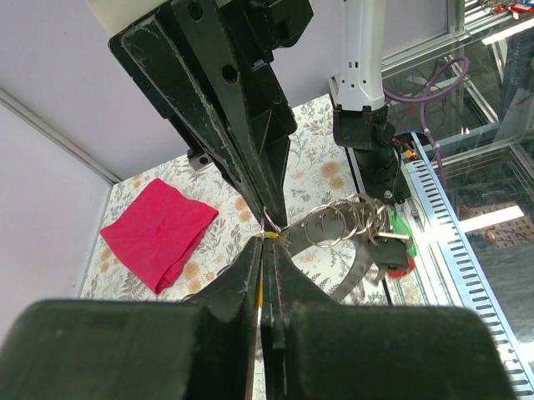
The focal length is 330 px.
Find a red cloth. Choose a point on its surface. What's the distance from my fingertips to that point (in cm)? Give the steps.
Where the fingertips would meet: at (260, 245), depth ~ 14.9 cm
Red cloth: at (154, 237), depth ~ 75.5 cm
Forward = object depth - fingertip depth = 75.5 - 14.9 = 60.6 cm
Right of the fingertips ~ -26.3 cm
Down from the fingertips ~ 5.9 cm
Straight-line distance = sqrt(forward**2 + right**2 + down**2) = sqrt(60.6**2 + (-26.3)**2 + 5.9**2) = 66.3 cm
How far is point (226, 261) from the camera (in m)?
0.65
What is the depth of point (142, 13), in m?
0.16
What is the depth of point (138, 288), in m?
0.72
